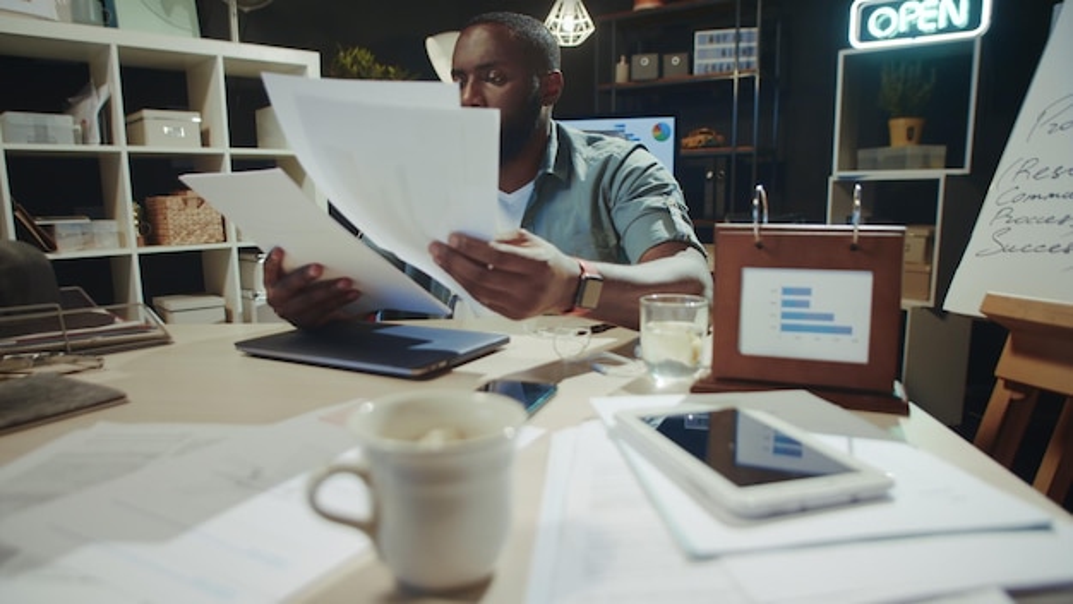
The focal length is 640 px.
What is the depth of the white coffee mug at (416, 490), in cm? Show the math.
Edges: (306, 490), (510, 490)
Actual span ~ 12.0 cm
Span in the image = 510 - 306 = 204 px
Distance from the camera = focal length * actual span / span in the image = 640 * 12.0 / 204 = 37.6 cm
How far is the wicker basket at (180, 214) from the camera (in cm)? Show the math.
Edges: (146, 217), (222, 217)
Actual span ~ 32.0 cm
Span in the image = 222 - 146 = 76 px
Distance from the camera = focal length * actual span / span in the image = 640 * 32.0 / 76 = 269.5 cm
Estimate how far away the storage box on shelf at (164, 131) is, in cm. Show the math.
Edges: (126, 126), (201, 129)
Actual span ~ 30.3 cm
Span in the image = sqrt((201 - 126)**2 + (129 - 126)**2) = 75 px
Distance from the camera = focal length * actual span / span in the image = 640 * 30.3 / 75 = 258.6 cm
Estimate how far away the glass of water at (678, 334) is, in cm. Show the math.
Edges: (668, 293), (668, 384)
Actual span ~ 12.0 cm
Span in the image = 384 - 293 = 91 px
Distance from the camera = focal length * actual span / span in the image = 640 * 12.0 / 91 = 84.4 cm
